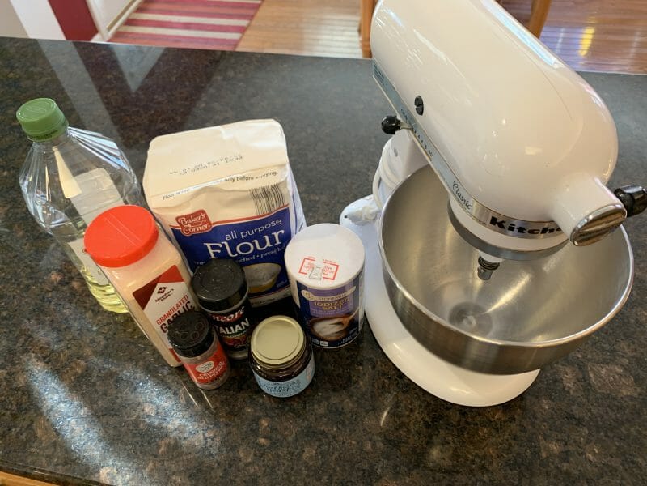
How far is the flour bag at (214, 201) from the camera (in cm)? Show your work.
Edges: (253, 119), (253, 307)
Real span ≈ 21.9 cm
Span in the image = 307 - 119 = 188 px
Focal length ≈ 490 px
Distance from the camera = focal length · real span / span in the image = 490 · 21.9 / 188 = 57.1 cm
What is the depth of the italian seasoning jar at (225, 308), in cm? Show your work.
Edges: (213, 258), (237, 359)
Real span ≈ 11.7 cm
Span in the image = √((237 - 213)² + (359 - 258)²) = 104 px
Distance from the camera = focal length · real span / span in the image = 490 · 11.7 / 104 = 55.1 cm
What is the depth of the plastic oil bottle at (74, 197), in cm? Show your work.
Edges: (28, 101), (125, 313)
Real span ≈ 32.7 cm
Span in the image = √((125 - 28)² + (313 - 101)²) = 233 px
Distance from the camera = focal length · real span / span in the image = 490 · 32.7 / 233 = 68.8 cm
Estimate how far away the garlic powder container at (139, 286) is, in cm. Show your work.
Edges: (86, 229), (181, 365)
Real span ≈ 17.9 cm
Span in the image = √((181 - 86)² + (365 - 229)²) = 166 px
Distance from the camera = focal length · real span / span in the image = 490 · 17.9 / 166 = 52.8 cm
